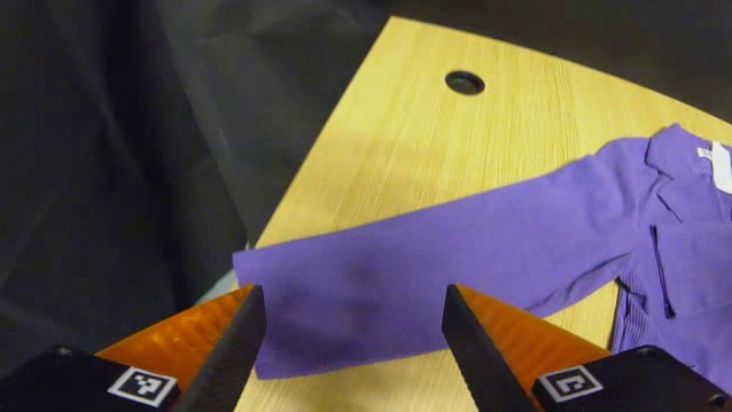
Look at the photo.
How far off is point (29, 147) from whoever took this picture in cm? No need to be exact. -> About 35 cm
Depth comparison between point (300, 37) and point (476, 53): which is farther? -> Point (300, 37)
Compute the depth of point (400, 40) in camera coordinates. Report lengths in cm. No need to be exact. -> About 52 cm
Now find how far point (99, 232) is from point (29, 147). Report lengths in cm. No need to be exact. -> About 22 cm
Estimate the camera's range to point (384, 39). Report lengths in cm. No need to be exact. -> About 52 cm
